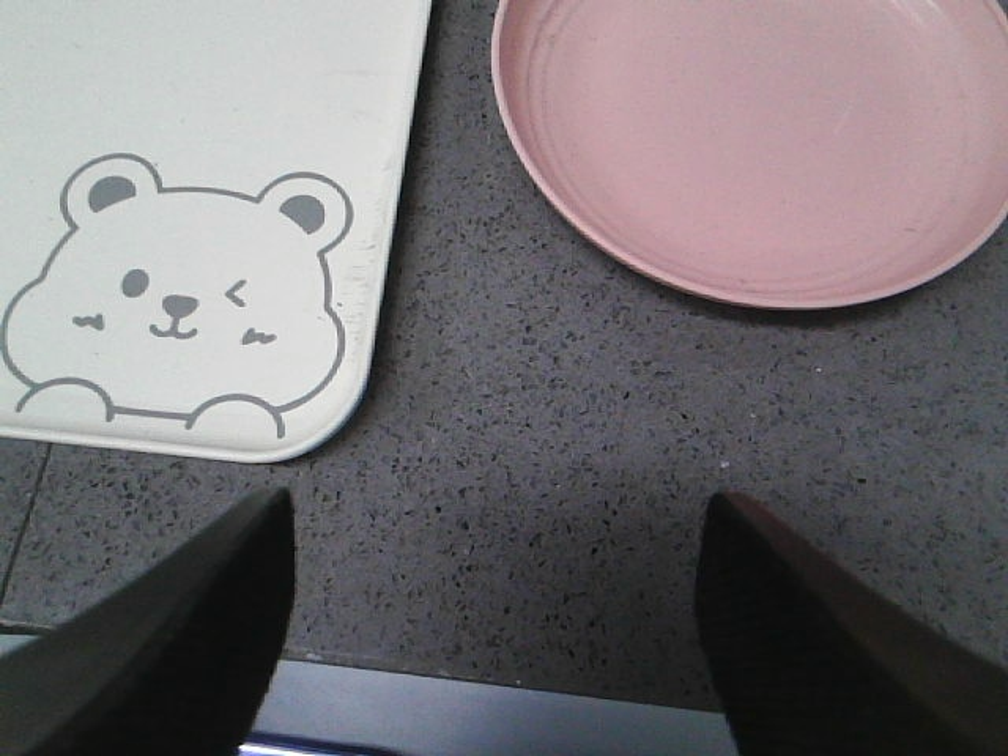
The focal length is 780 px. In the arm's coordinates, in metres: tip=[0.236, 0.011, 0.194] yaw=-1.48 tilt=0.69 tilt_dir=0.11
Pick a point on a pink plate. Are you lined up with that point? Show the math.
Pink plate: pixel (767, 153)
Going straight down, the gripper lands at: (498, 581)
Gap right in the picture ≈ 0.101 m
Gap up in the picture ≈ 0.161 m
Picture right, in the arm's axes = (cos(yaw), sin(yaw)) = (cos(-1.48), sin(-1.48)) = (0.091, -0.996)
Picture up, in the arm's axes = (-sin(yaw), cos(yaw)) = (0.996, 0.091)
Move = gap right × picture right + gap up × picture up = 0.101 × (0.091, -0.996) + 0.161 × (0.996, 0.091) = (0.170, -0.086) m
New position = tip + move = (0.236, 0.011) + (0.170, -0.086) = (0.406, -0.075) m
Distance to move = √(0.170² + (-0.086)²) = 0.191 m
Lined up (within 0.02 m)? 0.191 ≥ 0.02, so no
